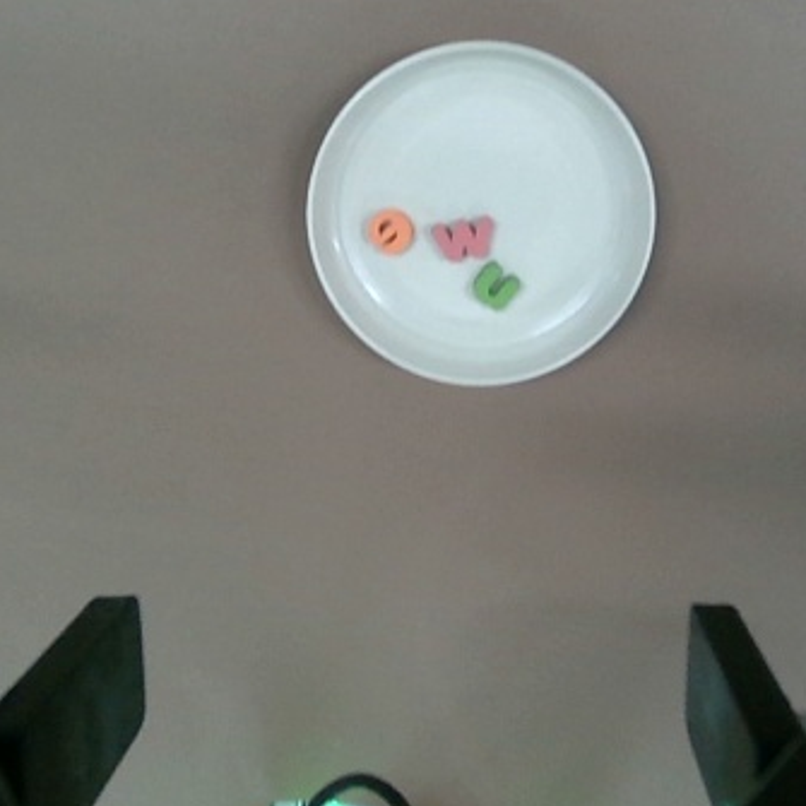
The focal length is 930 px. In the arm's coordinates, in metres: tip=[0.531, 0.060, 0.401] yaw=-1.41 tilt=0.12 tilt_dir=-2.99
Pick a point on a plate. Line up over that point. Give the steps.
Plate: at (470, 131)
Going straight down, the gripper lands at: (459, 226)
Offset right in the picture: about 0.007 m
Offset up in the picture: about 0.056 m
Picture right, in the arm's axes = (cos(yaw), sin(yaw)) = (cos(-1.41), sin(-1.41)) = (0.160, -0.987)
Picture up, in the arm's axes = (-sin(yaw), cos(yaw)) = (0.987, 0.160)
Move = offset right * picture right + offset up * picture up = 0.007 * (0.160, -0.987) + 0.056 * (0.987, 0.160) = (0.056, 0.002) m
Goal = tip + move = (0.531, 0.060) + (0.056, 0.002) = (0.587, 0.062) m
Length of the move = sqrt(0.056^2 + 0.002^2) = 0.056 m
Already lined up (within 0.02 m)? 0.056 >= 0.02, so no
